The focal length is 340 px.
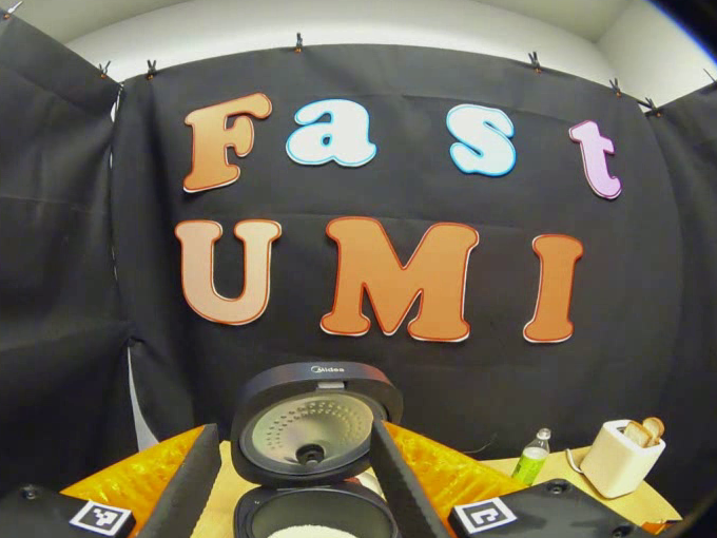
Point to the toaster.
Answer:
(619, 459)

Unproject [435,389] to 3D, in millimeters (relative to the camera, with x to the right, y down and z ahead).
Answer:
(203, 330, 771)

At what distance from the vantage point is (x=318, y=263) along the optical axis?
812mm

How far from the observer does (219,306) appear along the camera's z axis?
86.6cm

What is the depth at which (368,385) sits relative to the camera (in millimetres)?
373

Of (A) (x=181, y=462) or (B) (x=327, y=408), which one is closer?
(A) (x=181, y=462)

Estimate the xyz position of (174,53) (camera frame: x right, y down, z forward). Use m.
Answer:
(-0.597, -0.914, 0.849)

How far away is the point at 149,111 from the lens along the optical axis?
0.886m

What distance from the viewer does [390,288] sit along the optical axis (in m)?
0.786

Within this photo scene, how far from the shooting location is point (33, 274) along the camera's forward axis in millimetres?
530

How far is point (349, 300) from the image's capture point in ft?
2.626

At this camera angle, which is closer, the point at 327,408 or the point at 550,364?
the point at 327,408

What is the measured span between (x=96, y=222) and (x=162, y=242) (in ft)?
0.777

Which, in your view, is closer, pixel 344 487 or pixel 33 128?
pixel 344 487

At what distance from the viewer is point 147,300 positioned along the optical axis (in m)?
0.900

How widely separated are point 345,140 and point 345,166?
0.076 metres

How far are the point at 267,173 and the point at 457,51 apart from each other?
0.710 m

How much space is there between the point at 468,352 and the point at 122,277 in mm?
1040
